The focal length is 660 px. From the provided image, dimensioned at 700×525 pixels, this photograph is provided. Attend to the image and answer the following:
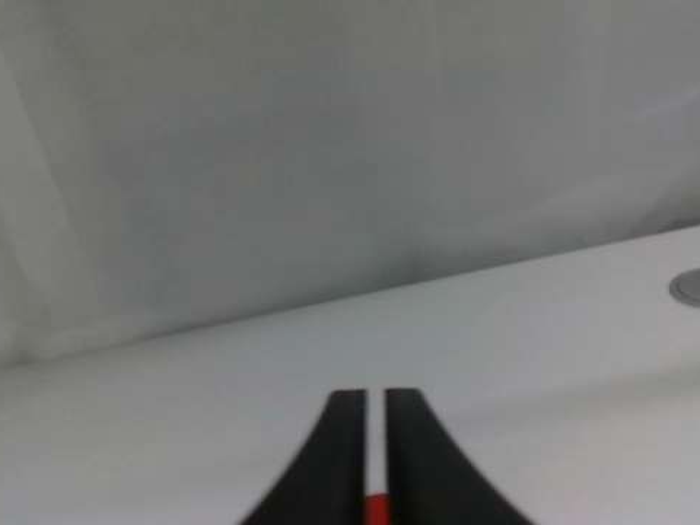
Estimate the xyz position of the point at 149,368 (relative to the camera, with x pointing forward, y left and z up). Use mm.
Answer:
(574, 173, -91)

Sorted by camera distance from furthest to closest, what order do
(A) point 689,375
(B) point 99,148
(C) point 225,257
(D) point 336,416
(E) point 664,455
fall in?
1. (C) point 225,257
2. (B) point 99,148
3. (A) point 689,375
4. (E) point 664,455
5. (D) point 336,416

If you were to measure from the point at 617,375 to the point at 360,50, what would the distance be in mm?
315

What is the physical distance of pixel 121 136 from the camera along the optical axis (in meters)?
0.558

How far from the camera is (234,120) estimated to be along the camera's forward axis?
21.87 inches

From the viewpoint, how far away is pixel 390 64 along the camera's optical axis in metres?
0.544

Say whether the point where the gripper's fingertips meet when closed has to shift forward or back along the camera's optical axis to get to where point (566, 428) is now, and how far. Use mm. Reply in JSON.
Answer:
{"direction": "forward", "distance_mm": 266}

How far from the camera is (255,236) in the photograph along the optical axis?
0.601m

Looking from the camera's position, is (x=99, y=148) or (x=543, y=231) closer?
(x=99, y=148)

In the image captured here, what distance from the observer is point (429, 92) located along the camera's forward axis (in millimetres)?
556

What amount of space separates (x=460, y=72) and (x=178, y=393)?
1.143 ft

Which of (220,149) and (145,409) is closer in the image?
(145,409)

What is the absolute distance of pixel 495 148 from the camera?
22.91 inches

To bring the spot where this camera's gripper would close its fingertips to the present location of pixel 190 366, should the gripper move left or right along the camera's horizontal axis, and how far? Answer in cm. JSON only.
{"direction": "left", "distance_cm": 14.2}

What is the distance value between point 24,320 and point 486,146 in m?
0.461

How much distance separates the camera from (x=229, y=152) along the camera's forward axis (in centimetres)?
56.7

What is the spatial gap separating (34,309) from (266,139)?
11.00 inches

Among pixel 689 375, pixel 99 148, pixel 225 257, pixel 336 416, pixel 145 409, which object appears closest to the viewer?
pixel 336 416

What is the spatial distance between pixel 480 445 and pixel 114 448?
262 millimetres

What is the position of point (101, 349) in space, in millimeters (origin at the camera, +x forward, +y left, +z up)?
(634, 237, -83)

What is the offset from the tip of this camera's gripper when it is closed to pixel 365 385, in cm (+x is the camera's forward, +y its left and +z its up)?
(35.2, -0.4, -5.7)

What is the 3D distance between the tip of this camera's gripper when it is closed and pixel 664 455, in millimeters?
290

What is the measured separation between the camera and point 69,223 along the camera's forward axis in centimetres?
59.0

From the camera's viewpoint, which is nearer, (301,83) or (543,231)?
(301,83)

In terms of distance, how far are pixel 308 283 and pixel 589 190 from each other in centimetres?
27.4

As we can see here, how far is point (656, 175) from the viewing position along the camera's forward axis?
1.992 feet

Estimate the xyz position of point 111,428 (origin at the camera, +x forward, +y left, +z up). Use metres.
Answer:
(0.501, 0.180, -0.125)
